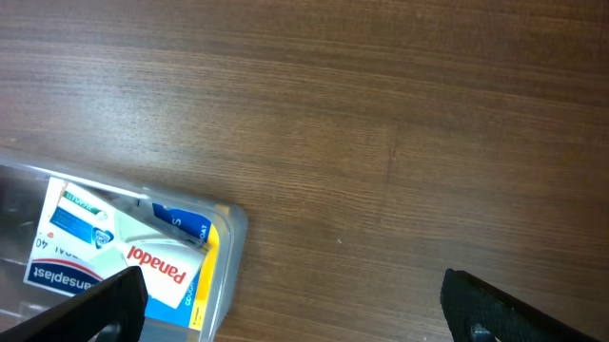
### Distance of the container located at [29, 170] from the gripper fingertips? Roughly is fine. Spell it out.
Fourteen inches.

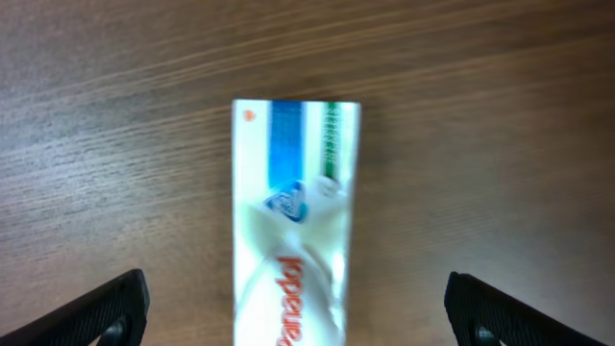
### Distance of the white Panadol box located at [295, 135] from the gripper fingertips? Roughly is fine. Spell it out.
Two inches.

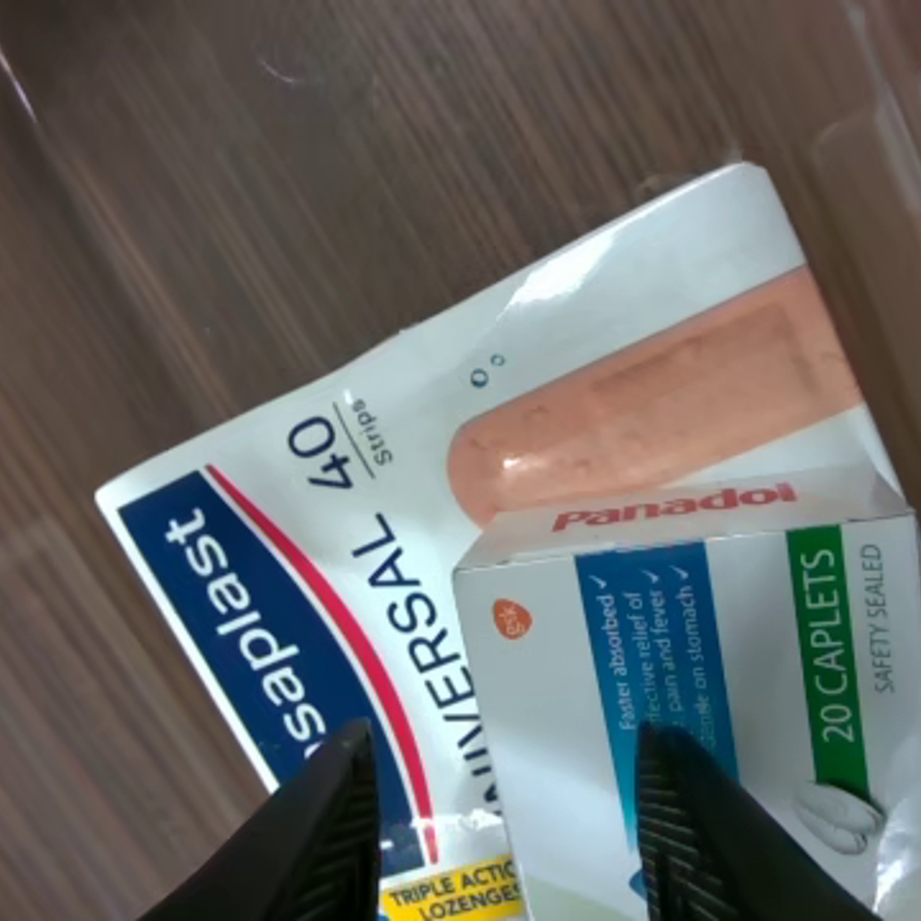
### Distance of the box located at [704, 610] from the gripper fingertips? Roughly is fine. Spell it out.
One inch.

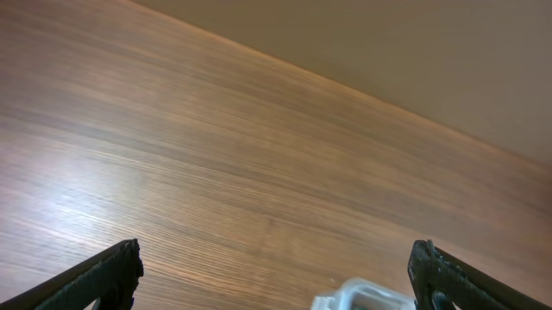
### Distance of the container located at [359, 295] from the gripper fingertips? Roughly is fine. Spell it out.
Eight inches.

